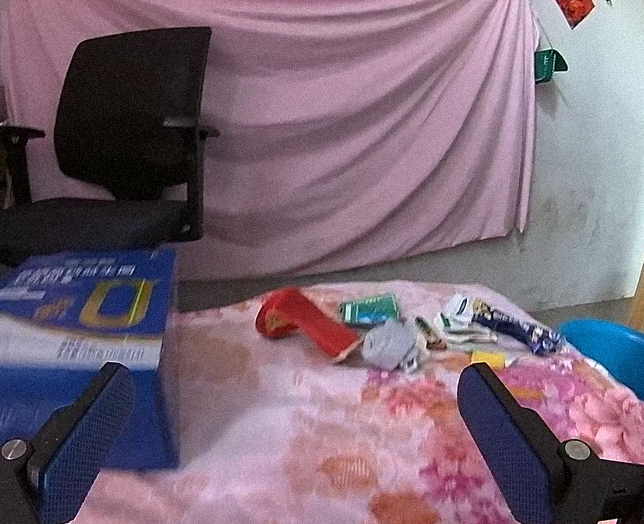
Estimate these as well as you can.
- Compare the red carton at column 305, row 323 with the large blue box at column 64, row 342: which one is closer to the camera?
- Of the red carton at column 305, row 323 and the large blue box at column 64, row 342, the one in front from the camera's view is the large blue box.
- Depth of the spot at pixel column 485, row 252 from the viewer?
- The distance between the lens and the spot at pixel column 485, row 252 is 147.4 cm.
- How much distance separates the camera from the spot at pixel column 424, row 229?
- The estimated depth of the spot at pixel column 424, row 229 from the camera is 129.2 cm.
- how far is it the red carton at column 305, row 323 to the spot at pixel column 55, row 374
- The distance from the red carton at column 305, row 323 to the spot at pixel column 55, row 374 is 19.4 cm.
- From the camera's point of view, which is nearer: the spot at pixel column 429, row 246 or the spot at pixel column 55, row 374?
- Of the spot at pixel column 429, row 246 and the spot at pixel column 55, row 374, the lower depth value goes to the spot at pixel column 55, row 374.
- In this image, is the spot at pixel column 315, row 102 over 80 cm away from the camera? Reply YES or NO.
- YES.
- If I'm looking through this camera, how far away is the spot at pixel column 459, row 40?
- The scene depth at the spot at pixel column 459, row 40 is 113.1 cm.
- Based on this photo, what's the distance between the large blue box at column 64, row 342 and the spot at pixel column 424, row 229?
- Measured point to point, the large blue box at column 64, row 342 and the spot at pixel column 424, row 229 are 124.1 cm apart.
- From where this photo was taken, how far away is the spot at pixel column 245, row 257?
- The scene depth at the spot at pixel column 245, row 257 is 118.0 cm.
